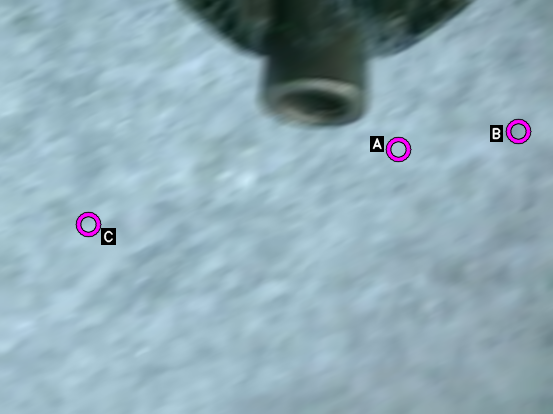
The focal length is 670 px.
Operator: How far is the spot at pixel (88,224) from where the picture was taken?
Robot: 6.1 inches.
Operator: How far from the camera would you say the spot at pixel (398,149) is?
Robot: 6.9 inches.
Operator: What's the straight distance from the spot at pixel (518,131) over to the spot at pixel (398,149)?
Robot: 1.5 inches.
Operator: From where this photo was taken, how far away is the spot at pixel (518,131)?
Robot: 7.3 inches.
